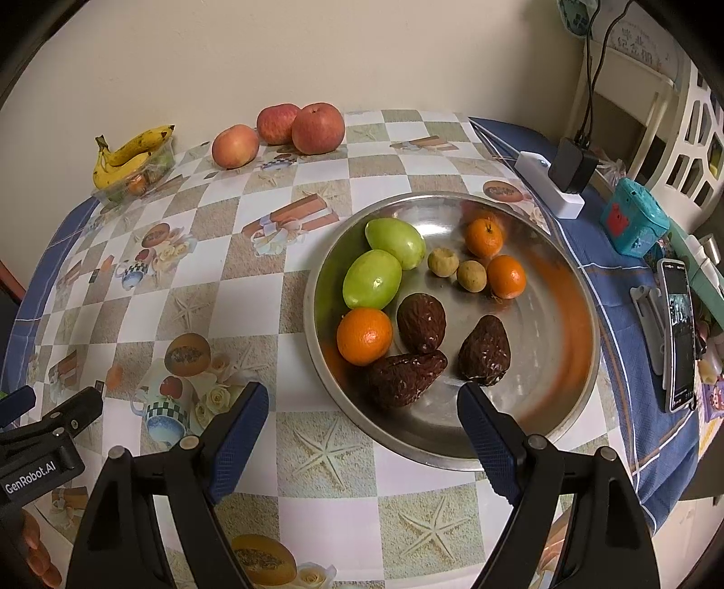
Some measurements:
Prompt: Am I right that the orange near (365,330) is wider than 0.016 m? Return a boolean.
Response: True

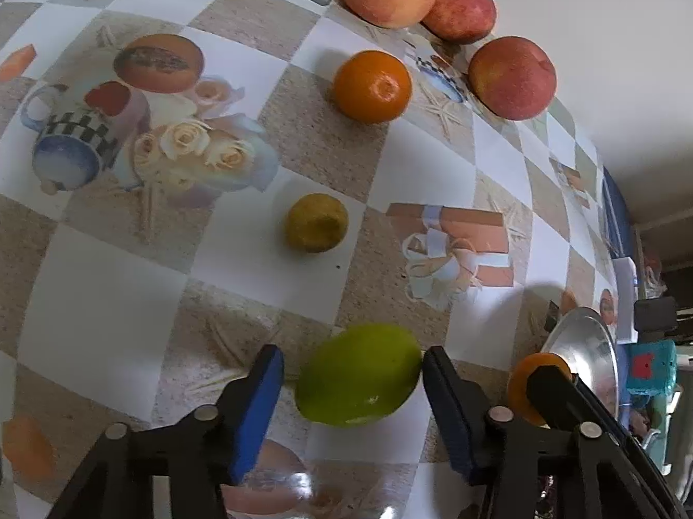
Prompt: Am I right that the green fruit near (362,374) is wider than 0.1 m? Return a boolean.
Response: False

